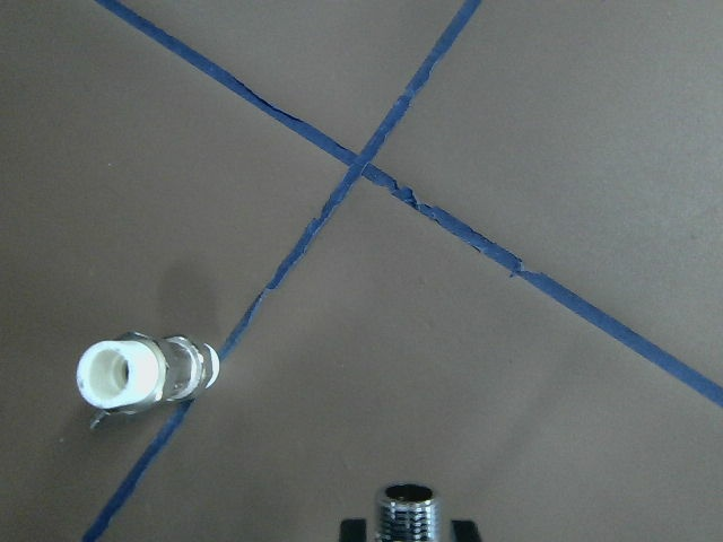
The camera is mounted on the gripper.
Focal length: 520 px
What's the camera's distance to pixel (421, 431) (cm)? roughly 32.9 cm
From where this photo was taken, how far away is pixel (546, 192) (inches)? roughly 13.4 in
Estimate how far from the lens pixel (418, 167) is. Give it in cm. roughly 35.5 cm
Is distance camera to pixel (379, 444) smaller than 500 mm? yes
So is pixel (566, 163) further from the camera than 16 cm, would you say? yes
